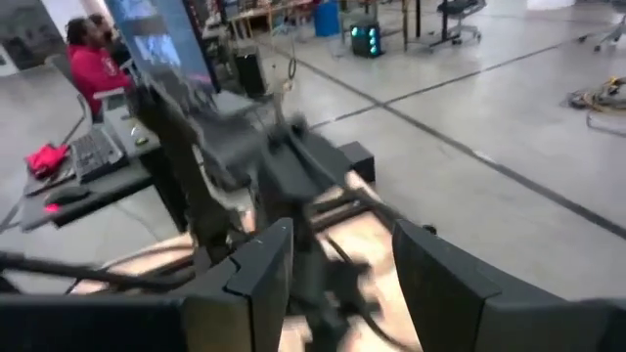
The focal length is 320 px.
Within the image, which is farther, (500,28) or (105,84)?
(500,28)

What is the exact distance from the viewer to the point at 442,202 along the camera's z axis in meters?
2.03

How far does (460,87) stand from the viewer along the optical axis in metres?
3.44

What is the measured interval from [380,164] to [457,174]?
0.56m

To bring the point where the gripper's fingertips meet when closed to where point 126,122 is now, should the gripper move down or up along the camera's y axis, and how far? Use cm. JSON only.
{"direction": "up", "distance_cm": 22.7}

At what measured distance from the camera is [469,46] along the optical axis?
451.4 cm

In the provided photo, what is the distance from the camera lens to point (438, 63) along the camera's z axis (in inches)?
164.27

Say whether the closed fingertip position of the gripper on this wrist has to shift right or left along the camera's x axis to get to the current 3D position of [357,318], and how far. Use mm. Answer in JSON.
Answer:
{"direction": "right", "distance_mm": 29}

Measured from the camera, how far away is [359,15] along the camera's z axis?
203.58 inches

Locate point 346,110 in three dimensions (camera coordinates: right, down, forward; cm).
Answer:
(36.5, -73.6, 348.4)

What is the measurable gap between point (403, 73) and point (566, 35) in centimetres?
226.8

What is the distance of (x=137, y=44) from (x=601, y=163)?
8.917 feet

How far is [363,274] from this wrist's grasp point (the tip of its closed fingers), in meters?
0.15

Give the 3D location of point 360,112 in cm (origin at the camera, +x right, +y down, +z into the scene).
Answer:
(49.5, -67.7, 335.3)

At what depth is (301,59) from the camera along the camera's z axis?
5469 millimetres

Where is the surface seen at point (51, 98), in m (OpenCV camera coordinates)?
(-4.272, -1.286, 5.133)

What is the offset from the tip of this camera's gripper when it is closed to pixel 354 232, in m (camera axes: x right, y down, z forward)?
(0.085, 0.109, 0.629)

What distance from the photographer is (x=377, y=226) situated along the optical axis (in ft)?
2.43

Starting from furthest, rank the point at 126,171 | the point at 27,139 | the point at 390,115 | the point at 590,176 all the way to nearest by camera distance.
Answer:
the point at 27,139
the point at 390,115
the point at 590,176
the point at 126,171

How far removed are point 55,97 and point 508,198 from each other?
21.219 feet

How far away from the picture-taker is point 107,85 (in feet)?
9.03

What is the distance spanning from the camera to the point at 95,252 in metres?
2.16

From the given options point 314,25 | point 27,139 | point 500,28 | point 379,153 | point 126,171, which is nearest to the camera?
point 126,171

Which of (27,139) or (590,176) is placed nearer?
(590,176)

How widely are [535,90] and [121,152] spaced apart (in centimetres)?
354.8

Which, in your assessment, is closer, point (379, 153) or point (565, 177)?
point (565, 177)

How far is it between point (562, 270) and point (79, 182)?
203.7 centimetres
